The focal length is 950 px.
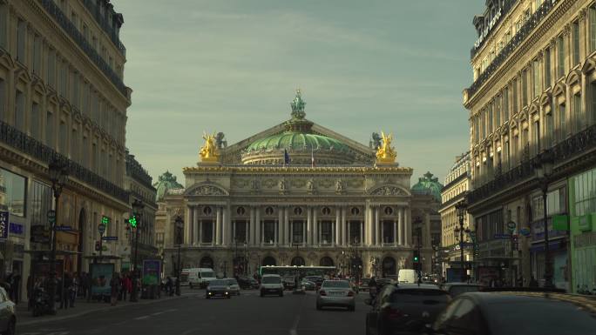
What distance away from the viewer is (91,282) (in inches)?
2169

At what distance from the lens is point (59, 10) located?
53.9 meters

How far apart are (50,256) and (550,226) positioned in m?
27.0

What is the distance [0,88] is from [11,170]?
4.06 metres

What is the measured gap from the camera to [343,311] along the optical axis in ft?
154

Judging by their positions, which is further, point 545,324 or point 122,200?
point 122,200

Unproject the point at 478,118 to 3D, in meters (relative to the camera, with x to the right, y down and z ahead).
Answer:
(14.14, -3.82, 74.31)

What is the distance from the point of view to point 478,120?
7425 centimetres

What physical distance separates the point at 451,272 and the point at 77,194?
82.0 ft

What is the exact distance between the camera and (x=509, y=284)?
63.6 m

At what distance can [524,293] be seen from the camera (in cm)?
1305

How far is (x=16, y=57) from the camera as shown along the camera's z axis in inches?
1831

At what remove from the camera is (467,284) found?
2934 centimetres

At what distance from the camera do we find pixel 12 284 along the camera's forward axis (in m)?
45.1

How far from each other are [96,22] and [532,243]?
32668 millimetres

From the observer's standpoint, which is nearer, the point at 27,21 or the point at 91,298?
the point at 27,21

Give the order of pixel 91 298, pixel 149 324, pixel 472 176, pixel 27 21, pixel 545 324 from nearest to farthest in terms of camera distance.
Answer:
pixel 545 324, pixel 149 324, pixel 27 21, pixel 91 298, pixel 472 176

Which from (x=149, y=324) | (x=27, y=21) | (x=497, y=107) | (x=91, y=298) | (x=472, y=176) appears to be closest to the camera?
(x=149, y=324)

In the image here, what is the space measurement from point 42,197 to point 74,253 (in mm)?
5751

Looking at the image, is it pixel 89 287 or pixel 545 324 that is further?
pixel 89 287

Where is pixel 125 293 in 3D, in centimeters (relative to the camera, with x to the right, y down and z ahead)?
(-1153, 842, 6334)

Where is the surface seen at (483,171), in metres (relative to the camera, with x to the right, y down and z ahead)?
(14.13, 0.33, 72.50)

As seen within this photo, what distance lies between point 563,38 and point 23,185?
93.9ft
